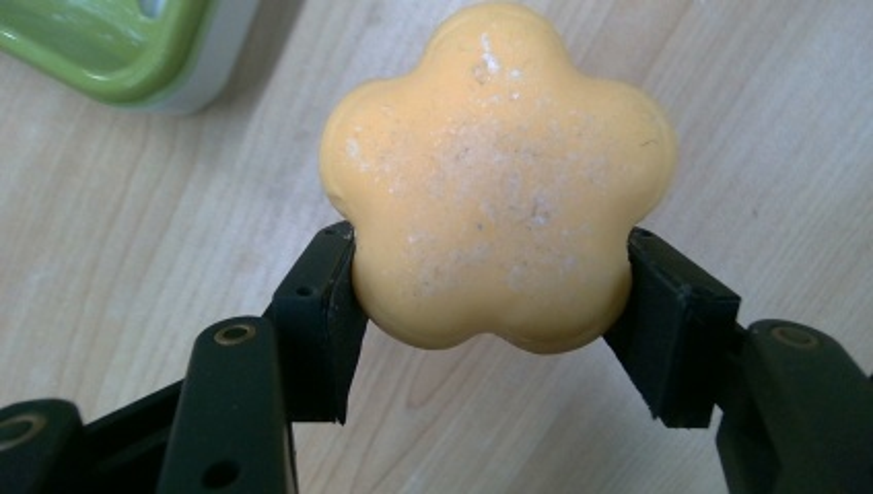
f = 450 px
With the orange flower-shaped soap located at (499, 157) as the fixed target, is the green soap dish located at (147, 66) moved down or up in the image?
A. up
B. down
B. down
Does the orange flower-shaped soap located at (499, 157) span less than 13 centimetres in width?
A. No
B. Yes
B. Yes
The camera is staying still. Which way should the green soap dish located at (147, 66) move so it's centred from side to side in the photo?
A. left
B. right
B. right
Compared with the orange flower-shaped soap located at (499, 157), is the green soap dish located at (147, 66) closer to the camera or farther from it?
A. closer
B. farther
B. farther
